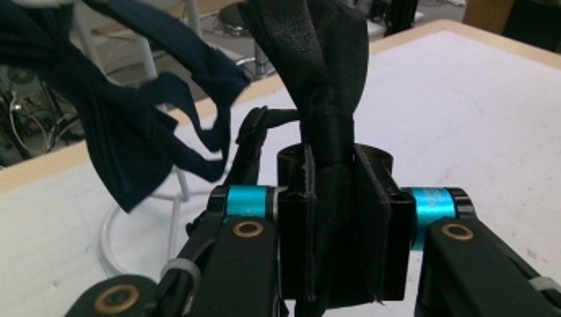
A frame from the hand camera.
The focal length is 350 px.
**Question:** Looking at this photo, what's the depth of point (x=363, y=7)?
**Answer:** 2.313m.

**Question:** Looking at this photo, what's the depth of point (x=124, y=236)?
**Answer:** 0.304m.

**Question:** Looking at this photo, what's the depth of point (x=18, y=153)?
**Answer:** 1.292m.

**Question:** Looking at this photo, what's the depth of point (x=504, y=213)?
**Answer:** 0.312m.

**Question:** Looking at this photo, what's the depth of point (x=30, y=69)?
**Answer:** 0.133m.

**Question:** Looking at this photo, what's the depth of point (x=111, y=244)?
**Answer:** 0.298m.

